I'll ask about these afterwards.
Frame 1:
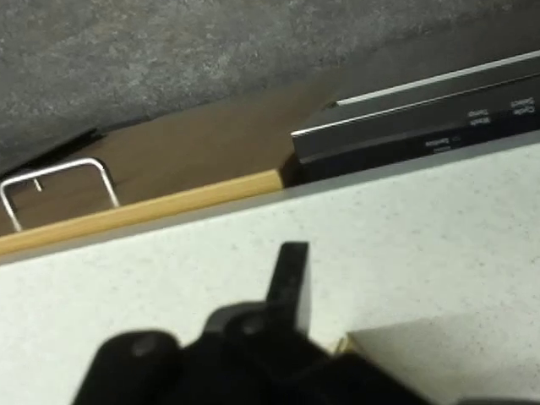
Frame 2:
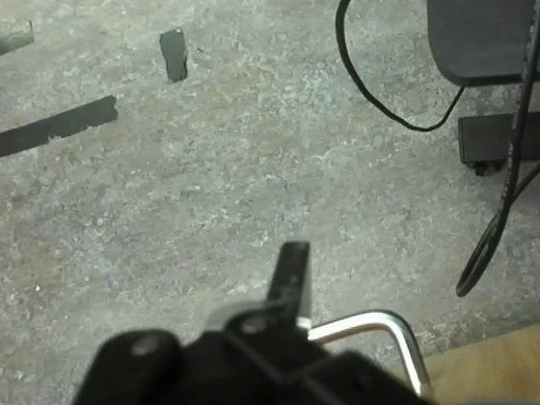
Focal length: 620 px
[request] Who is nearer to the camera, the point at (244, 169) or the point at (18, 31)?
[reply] point at (244, 169)
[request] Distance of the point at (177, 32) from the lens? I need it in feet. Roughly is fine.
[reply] 4
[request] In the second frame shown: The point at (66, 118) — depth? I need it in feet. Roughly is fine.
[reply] 4
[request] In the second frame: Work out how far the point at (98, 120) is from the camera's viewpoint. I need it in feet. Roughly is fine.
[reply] 4
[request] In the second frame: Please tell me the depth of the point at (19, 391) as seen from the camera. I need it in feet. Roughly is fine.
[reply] 4
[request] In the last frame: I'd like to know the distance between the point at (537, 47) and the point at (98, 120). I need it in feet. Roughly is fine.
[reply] 4
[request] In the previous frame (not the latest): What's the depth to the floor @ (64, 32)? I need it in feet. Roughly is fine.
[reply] 5
